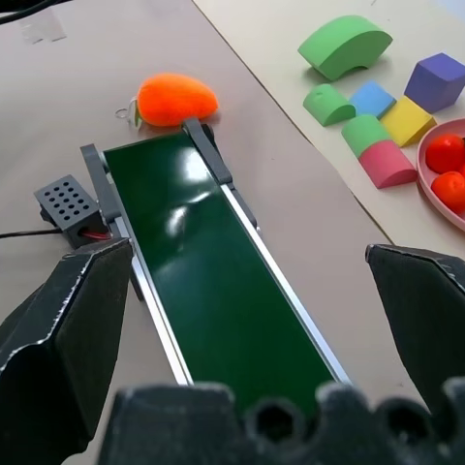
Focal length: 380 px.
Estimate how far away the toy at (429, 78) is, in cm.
49.7
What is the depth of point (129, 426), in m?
0.046
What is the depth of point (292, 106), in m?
0.500
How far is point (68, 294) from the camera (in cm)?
6.5
